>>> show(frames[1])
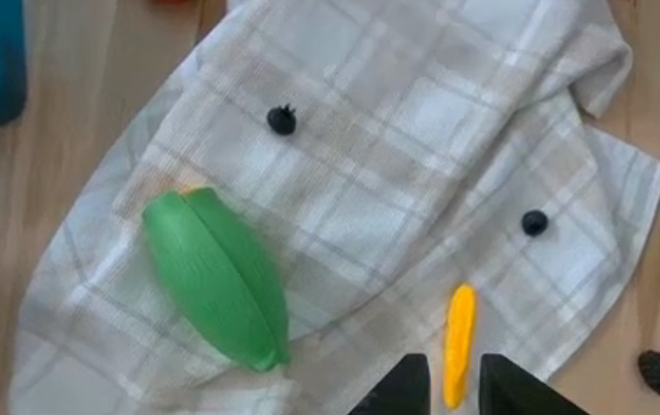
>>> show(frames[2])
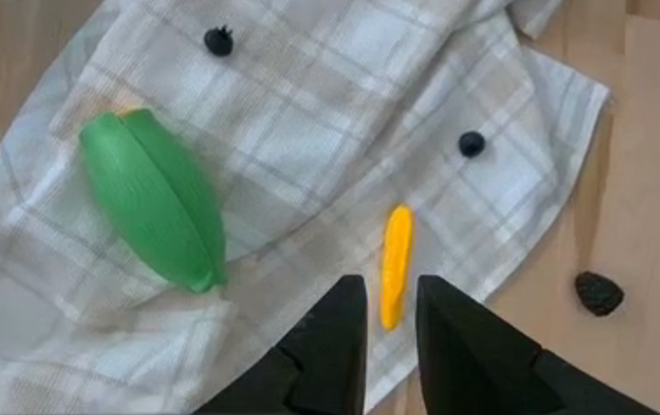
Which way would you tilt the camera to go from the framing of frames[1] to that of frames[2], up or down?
Down
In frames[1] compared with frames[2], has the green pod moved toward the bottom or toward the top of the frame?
Toward the bottom
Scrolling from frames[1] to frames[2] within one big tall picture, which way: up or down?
Down
